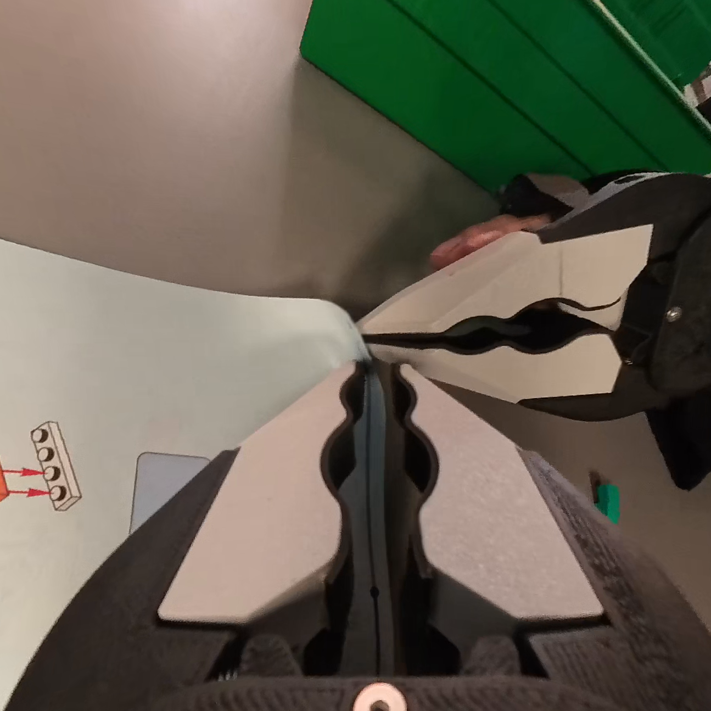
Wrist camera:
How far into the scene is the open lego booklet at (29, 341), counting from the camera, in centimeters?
Roughly 12.6 cm.
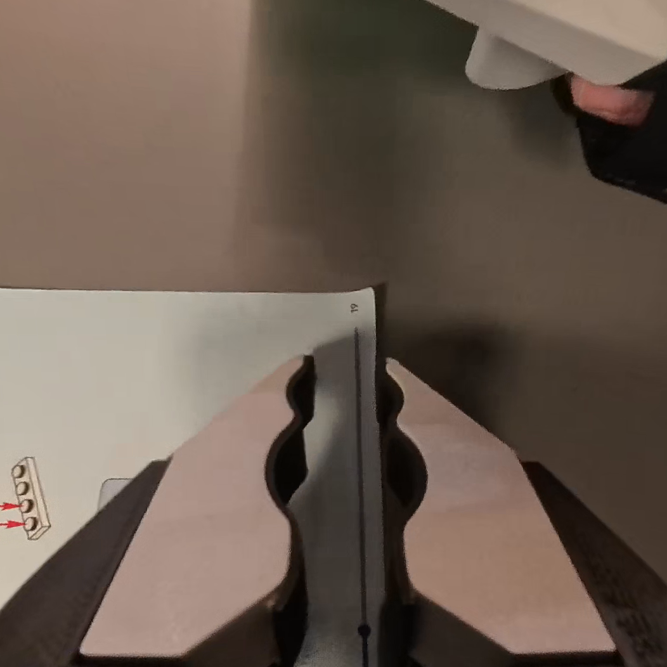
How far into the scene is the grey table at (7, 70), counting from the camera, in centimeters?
Roughly 20.3 cm.
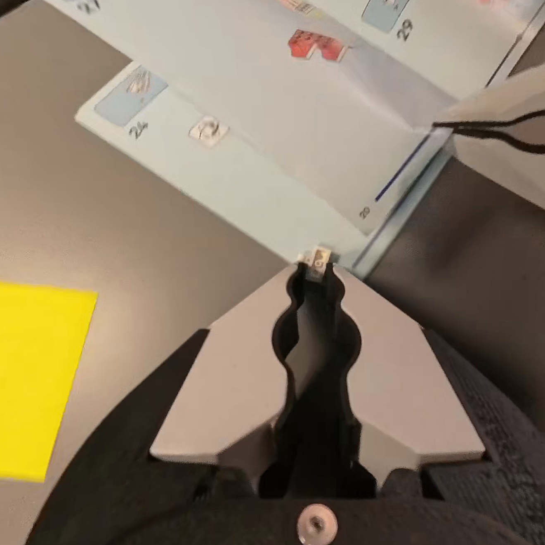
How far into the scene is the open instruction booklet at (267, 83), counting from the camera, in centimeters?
Roughly 18.5 cm.
